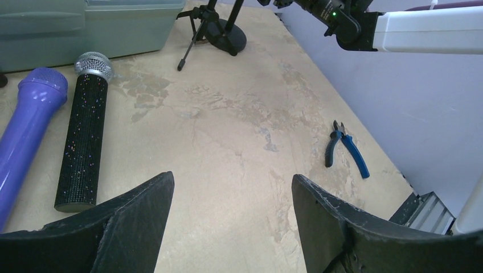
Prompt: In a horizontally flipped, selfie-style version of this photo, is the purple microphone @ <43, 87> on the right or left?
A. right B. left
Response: A

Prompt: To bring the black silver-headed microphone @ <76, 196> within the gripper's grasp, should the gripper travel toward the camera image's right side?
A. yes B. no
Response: B

